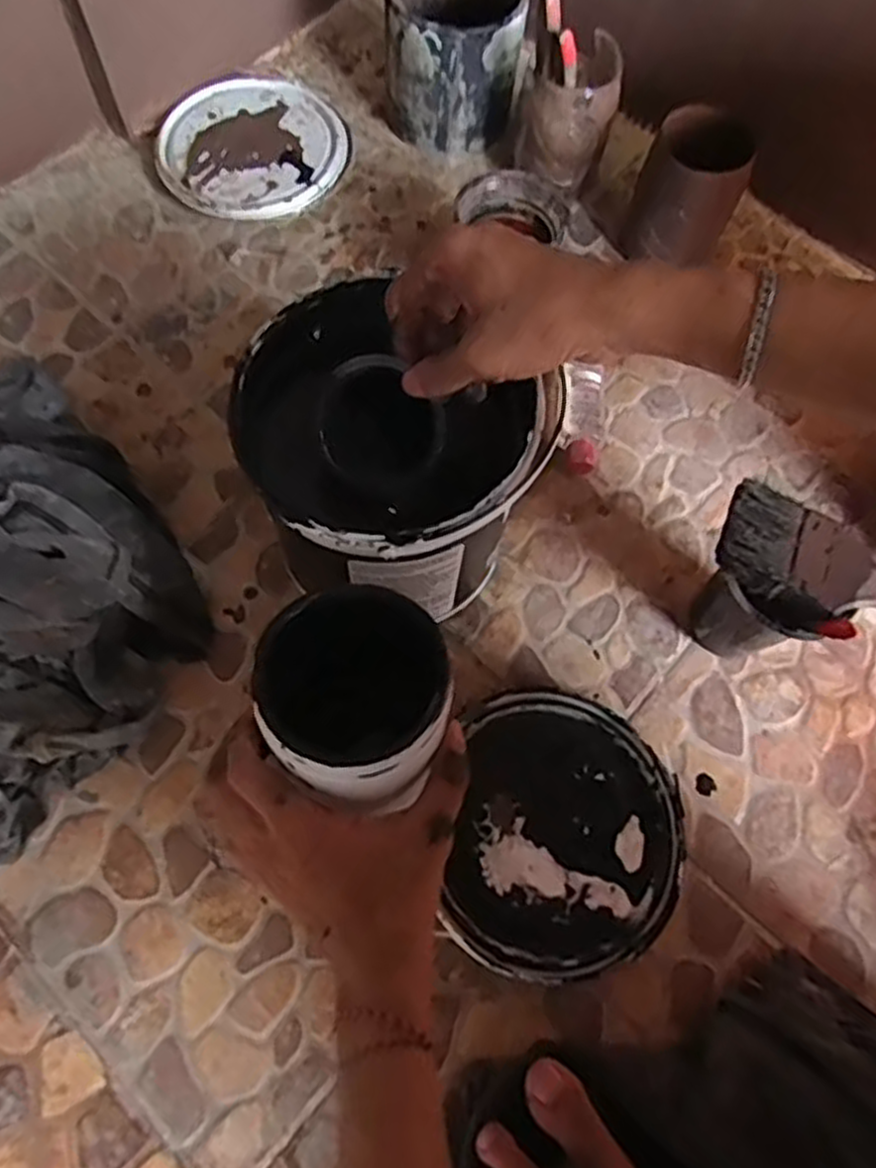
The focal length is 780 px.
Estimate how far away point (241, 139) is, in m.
0.755
